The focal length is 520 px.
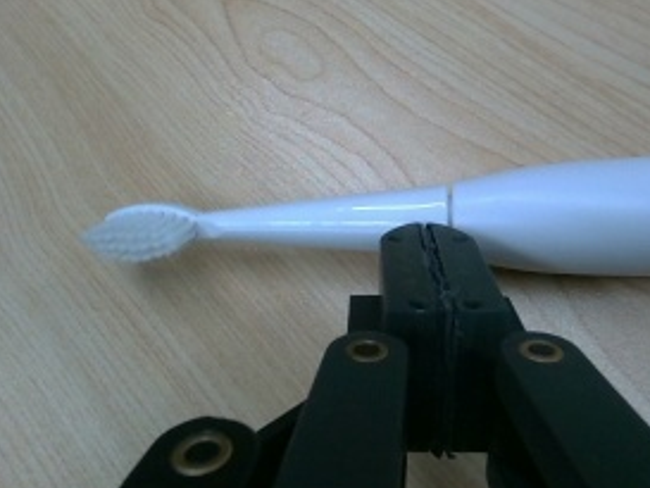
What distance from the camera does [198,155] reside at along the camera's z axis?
5.80 inches

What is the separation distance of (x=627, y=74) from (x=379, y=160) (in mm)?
68

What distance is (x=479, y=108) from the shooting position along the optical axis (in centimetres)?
13.1

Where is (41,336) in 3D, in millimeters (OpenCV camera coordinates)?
(-71, 23, 140)

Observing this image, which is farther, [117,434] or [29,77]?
[29,77]

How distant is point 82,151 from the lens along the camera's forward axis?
0.158 metres

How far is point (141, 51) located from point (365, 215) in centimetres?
11.0

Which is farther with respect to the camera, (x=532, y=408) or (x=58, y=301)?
(x=58, y=301)

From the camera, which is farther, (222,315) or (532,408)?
(222,315)

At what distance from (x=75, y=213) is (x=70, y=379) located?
45mm

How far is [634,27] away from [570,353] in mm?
107

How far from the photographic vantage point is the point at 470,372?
0.246 ft

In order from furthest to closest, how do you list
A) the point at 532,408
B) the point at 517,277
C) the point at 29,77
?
the point at 29,77 → the point at 517,277 → the point at 532,408

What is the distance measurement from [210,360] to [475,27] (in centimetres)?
11.3

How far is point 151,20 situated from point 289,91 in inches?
2.27

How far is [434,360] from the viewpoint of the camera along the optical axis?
0.250 ft

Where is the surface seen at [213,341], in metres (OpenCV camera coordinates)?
(-0.026, 0.023, 0.128)

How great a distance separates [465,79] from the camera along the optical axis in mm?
135

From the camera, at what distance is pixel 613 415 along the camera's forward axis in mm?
55

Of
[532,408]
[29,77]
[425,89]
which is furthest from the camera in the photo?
[29,77]

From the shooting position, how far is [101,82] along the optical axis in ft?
0.541

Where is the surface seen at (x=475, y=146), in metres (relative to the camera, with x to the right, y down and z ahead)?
(0.038, -0.025, 0.128)

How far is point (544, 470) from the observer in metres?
0.054
